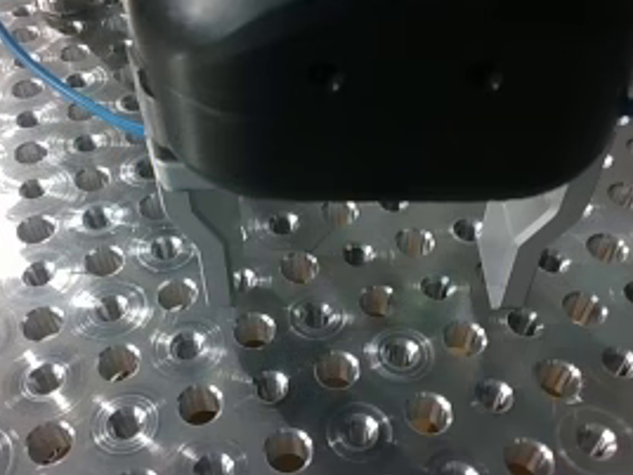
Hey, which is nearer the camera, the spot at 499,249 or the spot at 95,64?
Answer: The spot at 499,249
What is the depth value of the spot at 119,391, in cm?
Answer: 14.3 centimetres
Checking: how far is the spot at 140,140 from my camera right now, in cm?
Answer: 19.3 centimetres
